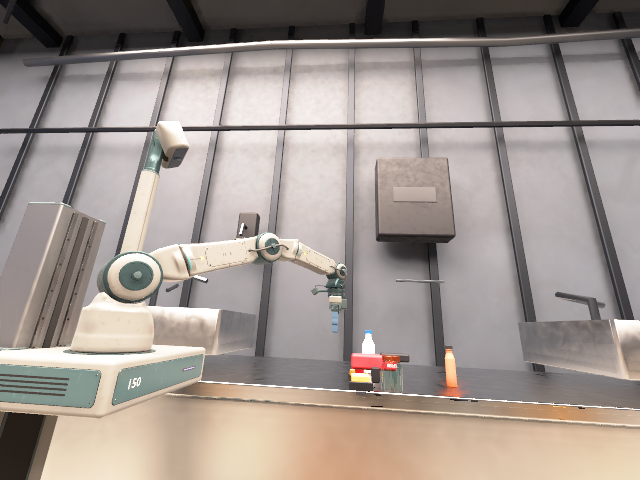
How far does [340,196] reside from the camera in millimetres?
2275

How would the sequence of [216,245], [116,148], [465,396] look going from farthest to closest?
1. [116,148]
2. [465,396]
3. [216,245]

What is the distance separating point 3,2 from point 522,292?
16.579ft

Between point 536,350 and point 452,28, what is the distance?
290.2 cm

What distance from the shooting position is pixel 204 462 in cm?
88.5

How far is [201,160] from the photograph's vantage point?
8.120 ft

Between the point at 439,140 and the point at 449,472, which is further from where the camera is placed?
the point at 439,140

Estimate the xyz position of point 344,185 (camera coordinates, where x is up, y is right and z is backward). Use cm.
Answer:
(44.4, 20.0, -230.1)

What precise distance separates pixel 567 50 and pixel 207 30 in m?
3.460

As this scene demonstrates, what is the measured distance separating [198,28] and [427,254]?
3063mm

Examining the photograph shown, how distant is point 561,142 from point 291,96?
2.298m

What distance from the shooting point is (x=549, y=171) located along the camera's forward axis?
86.92 inches

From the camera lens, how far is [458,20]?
107.88 inches

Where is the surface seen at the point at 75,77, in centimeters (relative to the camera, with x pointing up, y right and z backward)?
(166.2, -250.0, -288.8)

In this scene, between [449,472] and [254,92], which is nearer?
[449,472]

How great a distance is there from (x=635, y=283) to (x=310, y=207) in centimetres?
231.6

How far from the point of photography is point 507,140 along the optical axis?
231.5 cm

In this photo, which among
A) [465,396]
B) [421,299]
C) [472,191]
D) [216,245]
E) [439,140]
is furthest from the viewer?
[439,140]

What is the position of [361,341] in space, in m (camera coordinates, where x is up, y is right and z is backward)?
(-0.696, 0.285, -1.938)

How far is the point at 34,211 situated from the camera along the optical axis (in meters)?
0.658

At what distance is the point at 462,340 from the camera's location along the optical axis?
1.894 metres

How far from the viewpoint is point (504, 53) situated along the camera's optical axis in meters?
2.581

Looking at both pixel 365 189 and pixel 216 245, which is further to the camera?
pixel 365 189
